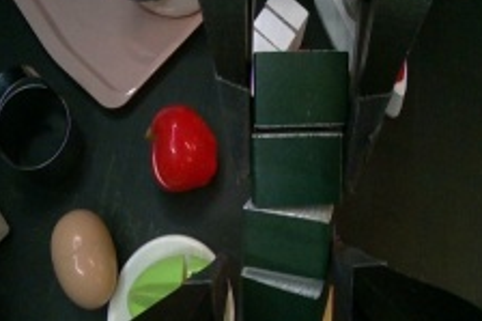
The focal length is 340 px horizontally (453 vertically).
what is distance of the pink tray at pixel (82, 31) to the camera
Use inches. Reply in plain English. The depth of the pink tray at pixel (82, 31) is 12.7 in.
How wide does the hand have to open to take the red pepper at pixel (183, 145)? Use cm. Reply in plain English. The real-world width of the red pepper at pixel (183, 145) is close to 5.2 cm.
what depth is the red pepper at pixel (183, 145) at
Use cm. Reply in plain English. Along the camera's viewing axis, the red pepper at pixel (183, 145) is 26.8 cm out.
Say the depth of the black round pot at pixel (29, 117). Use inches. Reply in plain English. The range from the camera to the black round pot at pixel (29, 117) is 11.4 in.
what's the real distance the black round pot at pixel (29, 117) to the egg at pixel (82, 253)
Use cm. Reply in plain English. The distance from the black round pot at pixel (29, 117) to the egg at pixel (82, 253) is 12.0 cm.
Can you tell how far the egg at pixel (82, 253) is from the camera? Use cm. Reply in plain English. Along the camera's viewing axis, the egg at pixel (82, 253) is 24.5 cm out.
